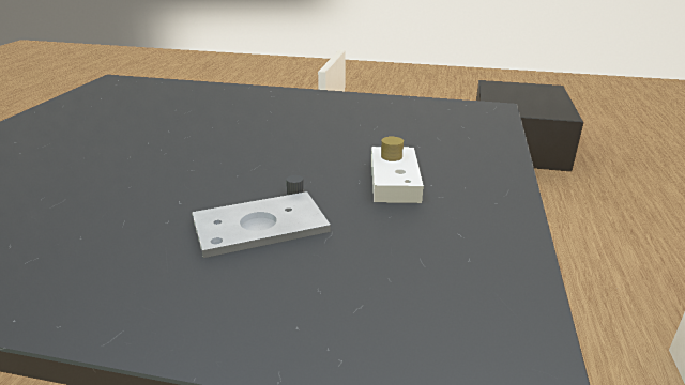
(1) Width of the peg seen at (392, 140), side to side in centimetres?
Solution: 3 centimetres
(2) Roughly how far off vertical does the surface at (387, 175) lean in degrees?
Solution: 90 degrees
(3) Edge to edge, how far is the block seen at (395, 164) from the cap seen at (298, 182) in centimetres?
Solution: 9 centimetres
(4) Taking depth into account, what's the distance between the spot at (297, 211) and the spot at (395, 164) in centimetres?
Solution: 16 centimetres
